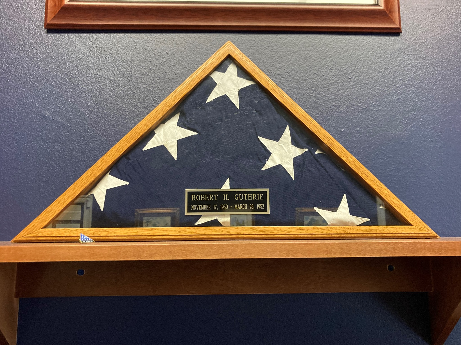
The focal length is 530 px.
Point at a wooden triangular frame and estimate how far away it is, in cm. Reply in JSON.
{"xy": [224, 231], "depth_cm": 81.1}
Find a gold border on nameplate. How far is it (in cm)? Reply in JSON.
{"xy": [227, 212], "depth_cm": 82.6}
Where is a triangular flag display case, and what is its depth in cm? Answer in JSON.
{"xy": [225, 158], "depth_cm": 84.8}
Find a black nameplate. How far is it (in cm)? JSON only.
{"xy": [227, 201], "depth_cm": 82.9}
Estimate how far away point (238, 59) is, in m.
0.885
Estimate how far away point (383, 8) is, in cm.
106.7
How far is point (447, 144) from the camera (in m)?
1.037
